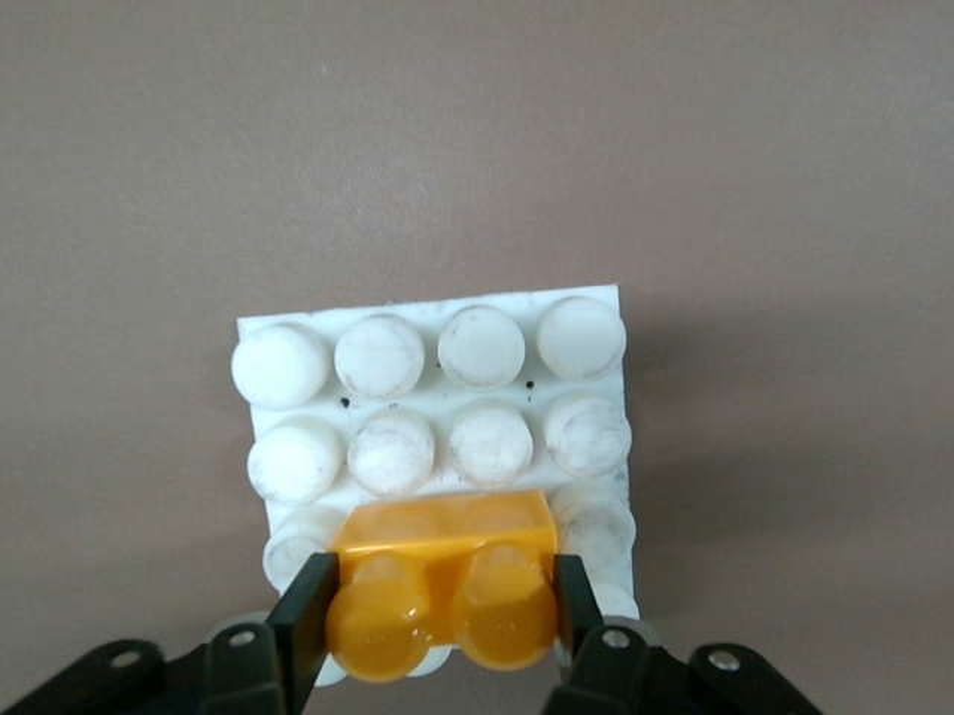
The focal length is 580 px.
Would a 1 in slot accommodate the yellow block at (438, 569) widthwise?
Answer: No
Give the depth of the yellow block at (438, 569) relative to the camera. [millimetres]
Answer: Roughly 157 mm
